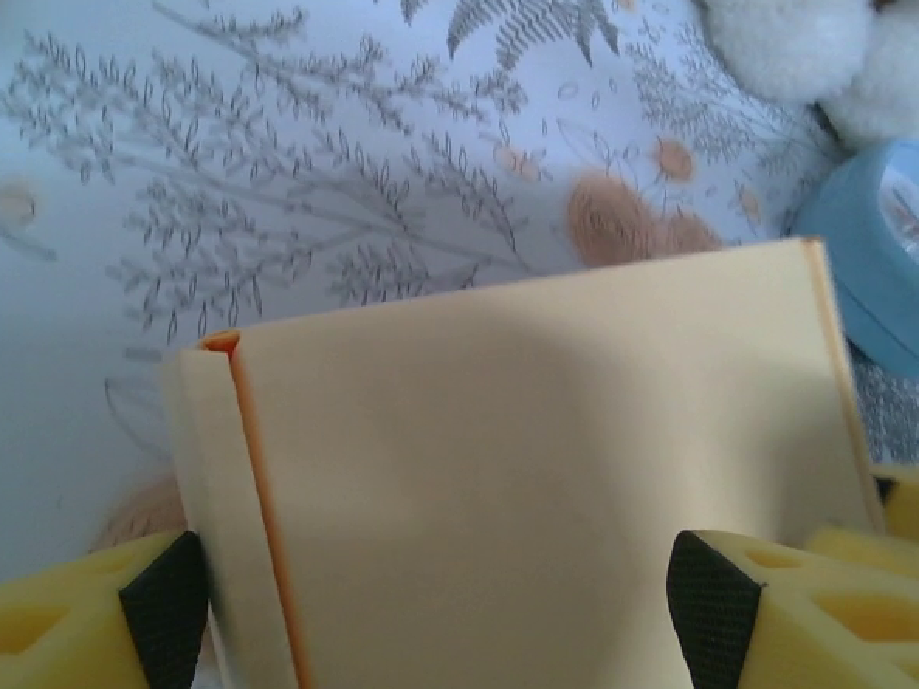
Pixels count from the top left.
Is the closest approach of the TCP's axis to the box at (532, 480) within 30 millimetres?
Yes
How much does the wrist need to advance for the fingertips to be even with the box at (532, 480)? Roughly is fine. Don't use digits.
Twelve millimetres
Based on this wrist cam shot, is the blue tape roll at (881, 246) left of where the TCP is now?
No
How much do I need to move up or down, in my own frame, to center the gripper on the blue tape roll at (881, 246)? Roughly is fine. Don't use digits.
Up four millimetres
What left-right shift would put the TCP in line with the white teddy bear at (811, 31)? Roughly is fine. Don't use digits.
Right one hundred sixty millimetres
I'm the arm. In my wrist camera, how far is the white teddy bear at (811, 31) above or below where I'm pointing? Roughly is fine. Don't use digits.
Up seventy-nine millimetres
